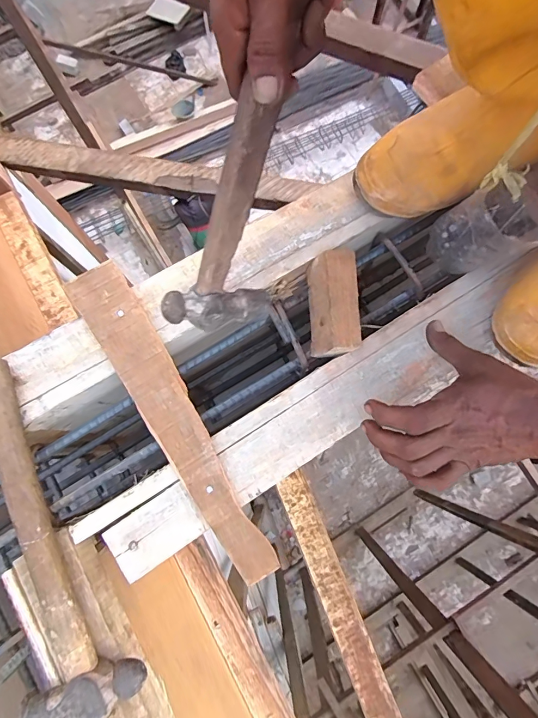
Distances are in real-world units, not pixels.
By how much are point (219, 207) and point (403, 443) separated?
0.776 ft

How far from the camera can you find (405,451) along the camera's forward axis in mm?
327

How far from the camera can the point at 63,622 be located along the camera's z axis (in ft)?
1.11

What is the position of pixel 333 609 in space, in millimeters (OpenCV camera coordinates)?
(107, 416, 664)

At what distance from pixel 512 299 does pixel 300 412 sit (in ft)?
0.75

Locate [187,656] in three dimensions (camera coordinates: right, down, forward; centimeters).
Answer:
(-11.9, 43.2, 58.0)

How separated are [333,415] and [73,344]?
0.895 ft

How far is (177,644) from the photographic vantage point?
568mm

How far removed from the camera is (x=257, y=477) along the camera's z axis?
15.21 inches

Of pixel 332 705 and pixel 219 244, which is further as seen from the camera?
pixel 332 705

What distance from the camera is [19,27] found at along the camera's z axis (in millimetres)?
1388

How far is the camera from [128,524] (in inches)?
14.96

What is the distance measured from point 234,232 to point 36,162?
2.596 ft

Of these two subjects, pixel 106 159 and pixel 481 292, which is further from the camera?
pixel 106 159

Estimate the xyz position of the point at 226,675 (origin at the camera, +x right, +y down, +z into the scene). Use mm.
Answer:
(-70, 522, 660)

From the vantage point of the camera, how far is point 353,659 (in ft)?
2.12

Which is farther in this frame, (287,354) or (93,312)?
(287,354)

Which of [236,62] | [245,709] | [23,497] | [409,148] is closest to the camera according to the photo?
[236,62]

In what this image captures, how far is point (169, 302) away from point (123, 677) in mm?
308

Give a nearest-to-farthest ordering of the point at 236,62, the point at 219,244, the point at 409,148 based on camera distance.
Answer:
the point at 236,62, the point at 219,244, the point at 409,148

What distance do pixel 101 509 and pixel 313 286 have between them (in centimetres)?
30.7

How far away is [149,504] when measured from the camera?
15.13 inches

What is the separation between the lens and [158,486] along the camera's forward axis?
385 millimetres
